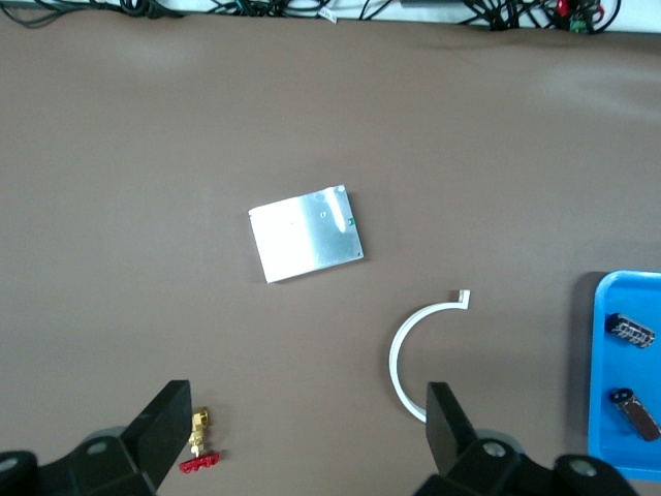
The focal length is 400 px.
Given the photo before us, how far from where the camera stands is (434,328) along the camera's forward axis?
54.8 cm

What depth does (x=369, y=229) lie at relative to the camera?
0.556 metres

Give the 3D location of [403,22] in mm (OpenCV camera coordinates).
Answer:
(100, -331, 572)

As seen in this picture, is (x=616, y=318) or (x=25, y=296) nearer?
(x=616, y=318)

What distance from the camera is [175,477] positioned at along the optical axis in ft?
1.799

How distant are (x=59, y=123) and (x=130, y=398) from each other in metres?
0.408

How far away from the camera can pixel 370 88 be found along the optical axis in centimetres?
56.6

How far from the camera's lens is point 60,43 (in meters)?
0.582

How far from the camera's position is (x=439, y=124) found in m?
0.561

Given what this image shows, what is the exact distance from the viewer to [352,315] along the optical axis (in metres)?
0.552

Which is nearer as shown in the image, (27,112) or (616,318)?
(616,318)

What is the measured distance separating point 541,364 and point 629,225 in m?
0.226

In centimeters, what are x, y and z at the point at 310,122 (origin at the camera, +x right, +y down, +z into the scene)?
(-3.3, -18.4, 56.6)

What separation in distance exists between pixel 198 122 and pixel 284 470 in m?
0.501

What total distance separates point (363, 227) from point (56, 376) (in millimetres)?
479

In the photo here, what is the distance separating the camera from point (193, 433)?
0.530 m

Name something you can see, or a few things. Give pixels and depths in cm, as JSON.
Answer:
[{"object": "bright-blue tray", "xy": [597, 372], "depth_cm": 50.8}, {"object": "silver metal plate", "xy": [307, 234], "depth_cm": 52.2}, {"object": "brass valve", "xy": [198, 444], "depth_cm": 53.1}, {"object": "white curved bracket", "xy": [394, 358], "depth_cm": 52.5}]
